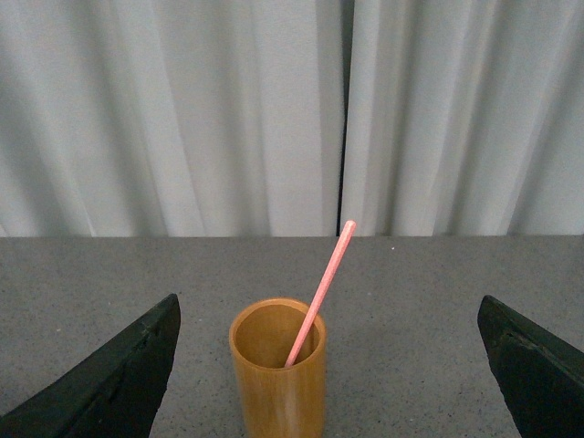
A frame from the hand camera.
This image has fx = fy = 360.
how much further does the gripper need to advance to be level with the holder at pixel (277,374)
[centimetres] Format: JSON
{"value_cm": 10.3}
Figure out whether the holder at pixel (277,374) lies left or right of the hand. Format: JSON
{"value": "left"}
